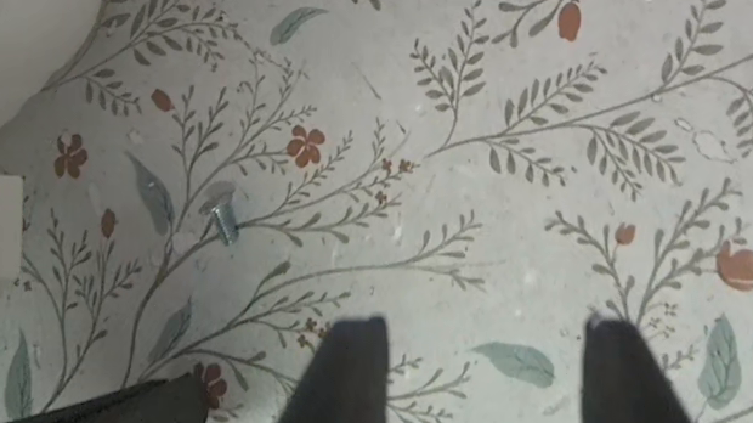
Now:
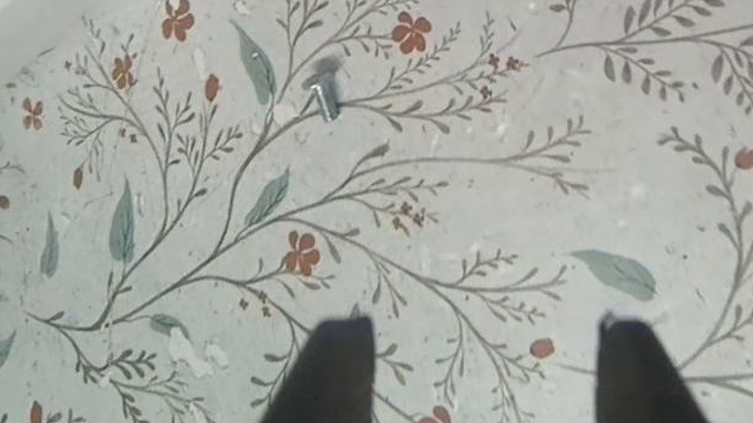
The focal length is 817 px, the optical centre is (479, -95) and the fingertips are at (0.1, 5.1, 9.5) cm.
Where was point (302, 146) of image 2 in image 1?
[203, 274]
